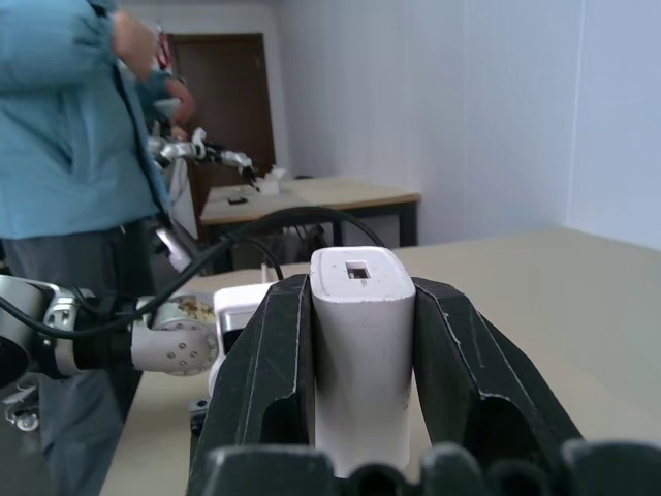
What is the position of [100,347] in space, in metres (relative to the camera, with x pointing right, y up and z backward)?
(-0.169, -0.076, -0.304)

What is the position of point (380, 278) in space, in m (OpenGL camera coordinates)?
(0.012, -0.007, -0.087)

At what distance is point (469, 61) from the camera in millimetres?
1008

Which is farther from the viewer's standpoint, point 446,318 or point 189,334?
point 189,334

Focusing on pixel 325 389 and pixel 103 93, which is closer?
pixel 325 389

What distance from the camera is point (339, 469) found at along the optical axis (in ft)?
0.32

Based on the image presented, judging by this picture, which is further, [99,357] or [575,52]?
[575,52]

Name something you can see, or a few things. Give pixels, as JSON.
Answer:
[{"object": "dark door", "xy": [223, 113]}]

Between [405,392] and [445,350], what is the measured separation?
0.089ft

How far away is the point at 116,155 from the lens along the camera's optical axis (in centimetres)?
86.8

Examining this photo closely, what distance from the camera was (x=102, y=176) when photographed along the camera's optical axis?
846 millimetres

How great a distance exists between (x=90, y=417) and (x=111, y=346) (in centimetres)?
69.6

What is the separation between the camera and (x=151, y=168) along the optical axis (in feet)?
3.09

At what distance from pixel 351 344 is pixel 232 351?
26 millimetres

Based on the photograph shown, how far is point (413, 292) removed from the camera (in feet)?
0.27

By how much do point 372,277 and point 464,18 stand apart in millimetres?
1128

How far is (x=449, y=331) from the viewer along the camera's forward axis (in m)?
0.07

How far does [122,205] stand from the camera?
0.88 metres
